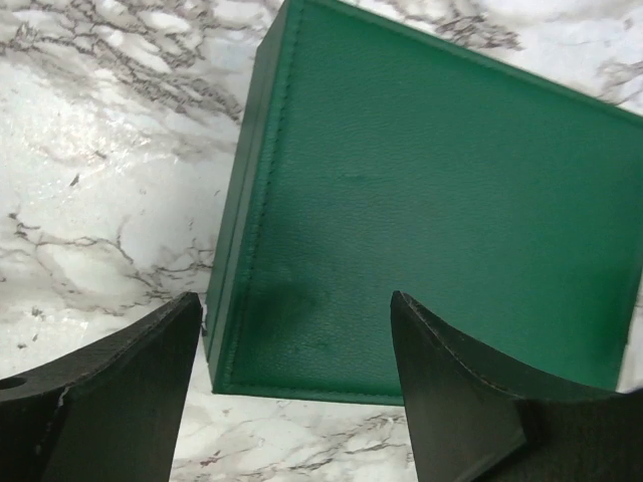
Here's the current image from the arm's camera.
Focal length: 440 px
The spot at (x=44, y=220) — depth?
It's about 230 millimeters away.

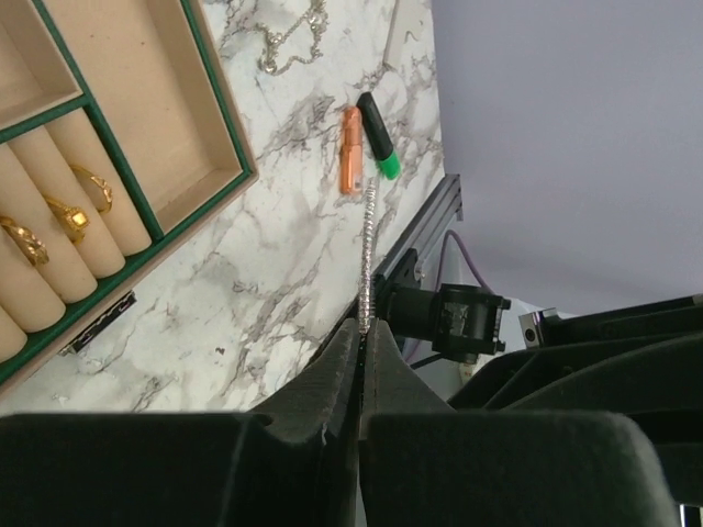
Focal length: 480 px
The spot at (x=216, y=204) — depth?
It's about 249 millimeters away.

